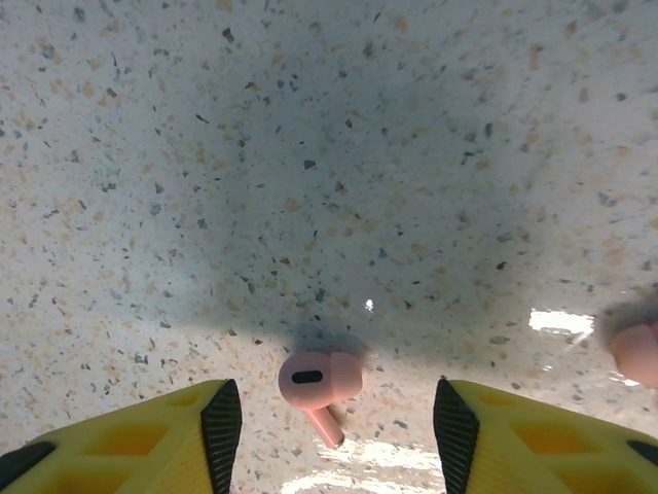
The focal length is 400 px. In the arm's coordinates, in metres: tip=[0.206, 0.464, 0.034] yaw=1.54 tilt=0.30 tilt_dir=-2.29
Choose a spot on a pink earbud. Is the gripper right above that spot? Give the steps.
Pink earbud: at (319, 383)
Spot straight below the gripper: (347, 370)
Error right in the picture ≈ -0.007 m
Error up in the picture ≈ -0.002 m
Picture right, in the arm's axes = (cos(yaw), sin(yaw)) = (cos(1.54), sin(1.54)) = (0.031, 1.000)
Picture up, in the arm's axes = (-sin(yaw), cos(yaw)) = (-1.000, 0.031)
Move = error right · picture right + error up · picture up = -0.007 · (0.031, 1.000) + (-0.002) · (-1.000, 0.031) = (0.002, -0.007) m
New position = tip + move = (0.206, 0.464) + (0.002, -0.007) = (0.208, 0.457) m
Distance to move = √(0.002² + (-0.007)²) = 0.007 m
Lined up (within 0.02 m)? 0.007 < 0.02, so yes
